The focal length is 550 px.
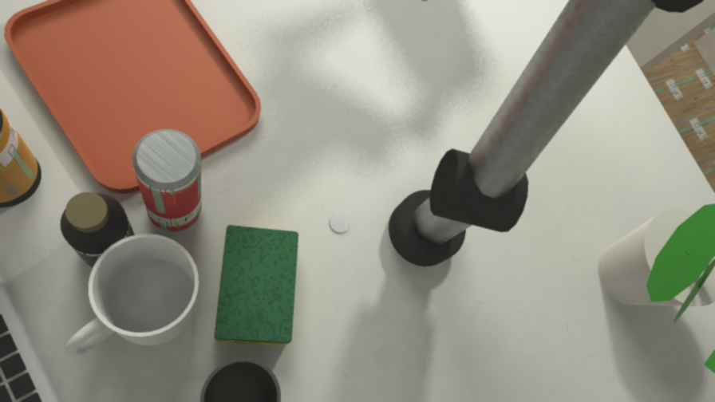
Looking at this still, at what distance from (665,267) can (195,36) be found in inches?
21.58

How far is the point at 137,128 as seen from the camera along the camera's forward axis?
22.71 inches

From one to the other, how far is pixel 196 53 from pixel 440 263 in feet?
1.20

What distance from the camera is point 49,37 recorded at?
1.916ft

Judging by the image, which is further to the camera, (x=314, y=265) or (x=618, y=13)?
(x=314, y=265)

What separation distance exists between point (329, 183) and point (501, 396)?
0.30 m

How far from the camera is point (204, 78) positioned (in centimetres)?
61.5

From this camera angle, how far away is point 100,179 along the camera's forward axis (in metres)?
0.54

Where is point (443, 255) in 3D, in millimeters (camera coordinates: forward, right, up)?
(586, 92, -58)

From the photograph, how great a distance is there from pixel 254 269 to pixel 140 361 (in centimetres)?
13.3

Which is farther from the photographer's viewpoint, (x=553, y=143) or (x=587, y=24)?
(x=553, y=143)

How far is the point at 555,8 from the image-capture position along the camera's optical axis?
2.627 ft

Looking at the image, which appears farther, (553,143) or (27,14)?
(553,143)

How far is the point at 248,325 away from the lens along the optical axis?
51.3 cm

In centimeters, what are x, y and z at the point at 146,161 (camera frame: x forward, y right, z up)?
(43.5, -16.8, 3.1)

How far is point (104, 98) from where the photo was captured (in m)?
0.58

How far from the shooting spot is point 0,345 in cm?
47.0
